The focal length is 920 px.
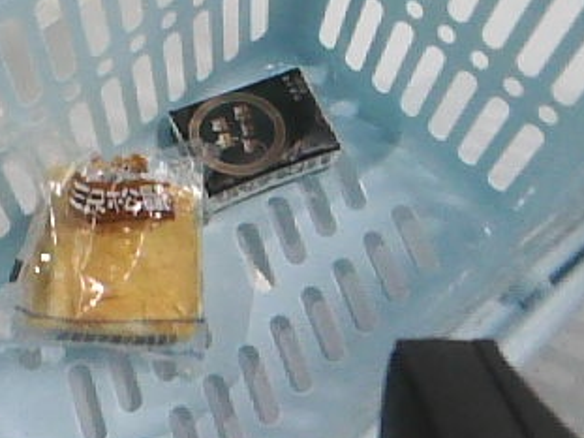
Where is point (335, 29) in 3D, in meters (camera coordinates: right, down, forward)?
(0.022, -0.099, 0.482)

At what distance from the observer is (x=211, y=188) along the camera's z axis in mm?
450

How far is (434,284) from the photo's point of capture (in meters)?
0.47

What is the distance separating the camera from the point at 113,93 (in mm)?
423

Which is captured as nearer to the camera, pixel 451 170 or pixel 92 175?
pixel 92 175

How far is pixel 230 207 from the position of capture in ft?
1.55

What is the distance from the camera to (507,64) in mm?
409

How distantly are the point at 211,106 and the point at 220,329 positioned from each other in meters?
0.11

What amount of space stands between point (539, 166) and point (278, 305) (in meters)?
0.14

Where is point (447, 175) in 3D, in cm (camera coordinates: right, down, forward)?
(7.9, -2.2, 48.6)

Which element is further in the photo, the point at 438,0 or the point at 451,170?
the point at 451,170

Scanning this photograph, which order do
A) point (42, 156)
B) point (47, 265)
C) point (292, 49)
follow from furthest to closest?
point (292, 49) → point (42, 156) → point (47, 265)

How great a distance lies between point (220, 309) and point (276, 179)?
0.07 m

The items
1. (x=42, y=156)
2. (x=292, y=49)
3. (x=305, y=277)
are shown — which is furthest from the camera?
(x=292, y=49)

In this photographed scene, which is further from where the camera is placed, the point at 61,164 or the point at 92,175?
the point at 61,164

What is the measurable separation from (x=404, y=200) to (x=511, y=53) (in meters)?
0.11

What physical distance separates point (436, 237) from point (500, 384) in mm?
375

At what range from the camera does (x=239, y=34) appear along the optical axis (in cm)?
47.5

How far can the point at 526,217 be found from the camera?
0.45m

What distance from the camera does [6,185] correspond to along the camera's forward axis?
1.335 ft

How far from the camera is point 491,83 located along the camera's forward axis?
16.67 inches

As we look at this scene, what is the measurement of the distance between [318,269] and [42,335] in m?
0.15

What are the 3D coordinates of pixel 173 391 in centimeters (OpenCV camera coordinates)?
(-5.5, 8.1, 43.0)
